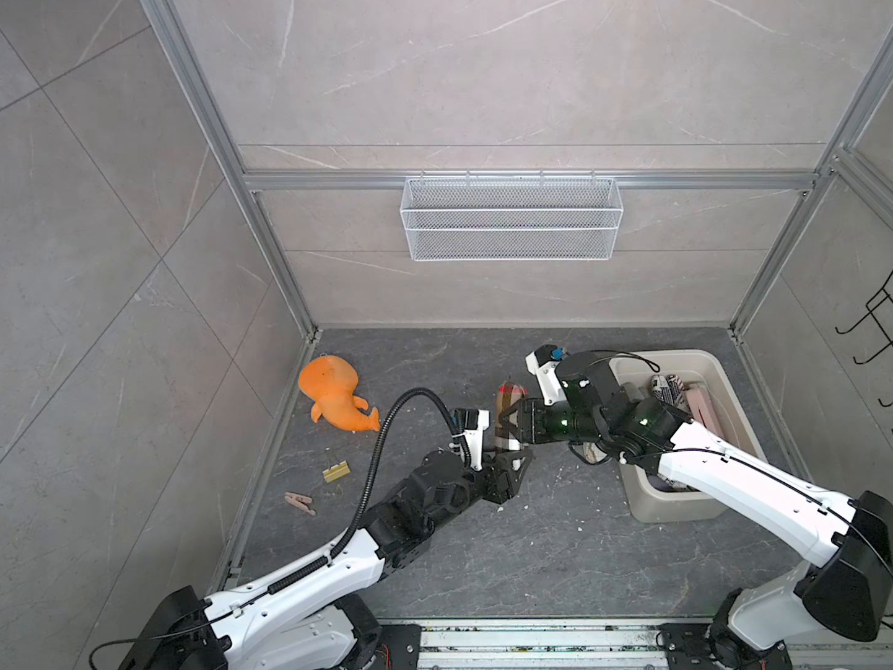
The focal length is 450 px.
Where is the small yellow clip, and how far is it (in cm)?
(342, 469), 95.3 cm
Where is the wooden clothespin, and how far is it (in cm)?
(303, 502), 91.2 cm
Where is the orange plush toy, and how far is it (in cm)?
(331, 381), 101.6 cm
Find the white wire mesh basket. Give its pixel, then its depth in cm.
(432, 209), 93.8 cm
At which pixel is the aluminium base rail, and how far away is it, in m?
(472, 665), 0.746 m
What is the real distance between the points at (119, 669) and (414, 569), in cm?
45.7
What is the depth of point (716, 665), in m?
0.733
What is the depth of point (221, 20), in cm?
73.8
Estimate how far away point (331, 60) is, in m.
0.780
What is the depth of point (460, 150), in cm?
89.7
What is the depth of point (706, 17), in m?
0.737
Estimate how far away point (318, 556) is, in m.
0.507
